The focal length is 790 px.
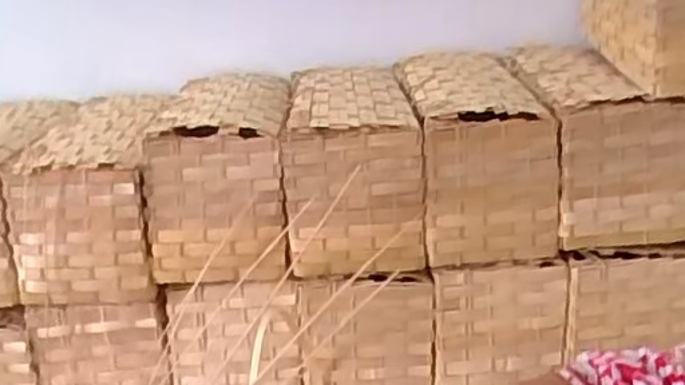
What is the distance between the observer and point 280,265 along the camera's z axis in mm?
1091

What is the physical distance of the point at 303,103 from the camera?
115.8 cm

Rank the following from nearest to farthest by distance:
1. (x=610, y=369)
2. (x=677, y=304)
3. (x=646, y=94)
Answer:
(x=610, y=369) < (x=646, y=94) < (x=677, y=304)

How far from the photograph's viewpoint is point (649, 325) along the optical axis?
1105 millimetres

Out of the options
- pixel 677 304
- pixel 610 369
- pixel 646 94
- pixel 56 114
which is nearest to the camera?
pixel 610 369

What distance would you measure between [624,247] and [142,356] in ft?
2.255

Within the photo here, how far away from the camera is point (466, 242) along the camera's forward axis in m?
1.065

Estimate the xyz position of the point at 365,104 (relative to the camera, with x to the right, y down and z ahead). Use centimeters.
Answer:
(3.3, -12.5, 112.4)

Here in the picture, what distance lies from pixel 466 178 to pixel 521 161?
76 mm

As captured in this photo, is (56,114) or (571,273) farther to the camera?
(56,114)

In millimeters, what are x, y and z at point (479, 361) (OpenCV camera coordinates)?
(193, 238, 1114)

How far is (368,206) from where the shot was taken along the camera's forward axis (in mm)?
1050

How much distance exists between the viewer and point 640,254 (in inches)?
42.19

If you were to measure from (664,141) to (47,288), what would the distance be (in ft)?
2.791

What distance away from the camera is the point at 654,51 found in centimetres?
95.4

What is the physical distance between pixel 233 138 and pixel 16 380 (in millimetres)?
481

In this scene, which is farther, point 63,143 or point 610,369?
point 63,143

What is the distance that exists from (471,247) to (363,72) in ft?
1.214

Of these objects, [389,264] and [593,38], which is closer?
[389,264]

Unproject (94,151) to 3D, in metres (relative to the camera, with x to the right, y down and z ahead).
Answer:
(-0.353, -0.058, 1.120)

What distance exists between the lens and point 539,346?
1122 mm

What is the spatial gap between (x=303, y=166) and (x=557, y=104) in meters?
0.346

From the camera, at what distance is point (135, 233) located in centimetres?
108.1
